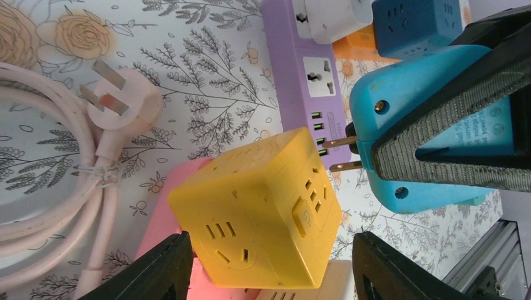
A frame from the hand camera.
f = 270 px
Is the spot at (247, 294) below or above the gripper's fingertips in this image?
The spot at (247, 294) appears below the gripper's fingertips in the image.
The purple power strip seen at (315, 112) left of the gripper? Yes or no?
no
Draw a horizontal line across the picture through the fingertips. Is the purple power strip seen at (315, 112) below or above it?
The purple power strip seen at (315, 112) appears above the fingertips in the picture.
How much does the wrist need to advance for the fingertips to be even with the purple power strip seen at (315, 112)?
Still 14.4 cm.
